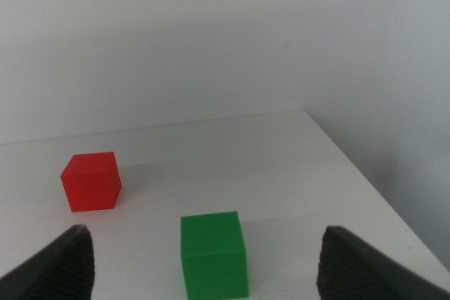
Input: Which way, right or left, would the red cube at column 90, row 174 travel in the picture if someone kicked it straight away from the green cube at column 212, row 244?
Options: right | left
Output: left
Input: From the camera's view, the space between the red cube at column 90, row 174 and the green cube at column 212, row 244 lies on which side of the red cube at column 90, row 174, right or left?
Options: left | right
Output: right
